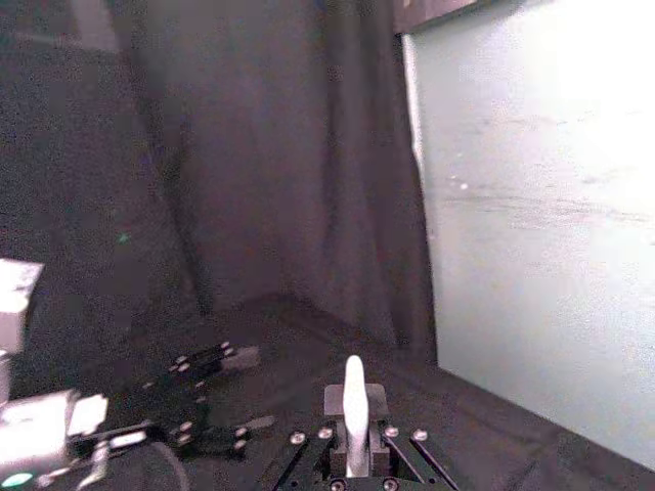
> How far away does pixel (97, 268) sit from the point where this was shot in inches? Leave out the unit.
26.0
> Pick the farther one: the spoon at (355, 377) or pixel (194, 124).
pixel (194, 124)
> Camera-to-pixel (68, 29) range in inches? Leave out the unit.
22.5
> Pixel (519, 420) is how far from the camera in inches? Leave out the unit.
16.7
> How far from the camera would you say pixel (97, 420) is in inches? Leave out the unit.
12.0
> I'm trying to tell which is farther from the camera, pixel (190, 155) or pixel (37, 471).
pixel (190, 155)
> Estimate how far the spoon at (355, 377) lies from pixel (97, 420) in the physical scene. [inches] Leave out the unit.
10.2
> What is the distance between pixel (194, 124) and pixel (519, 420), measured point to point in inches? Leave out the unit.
25.1
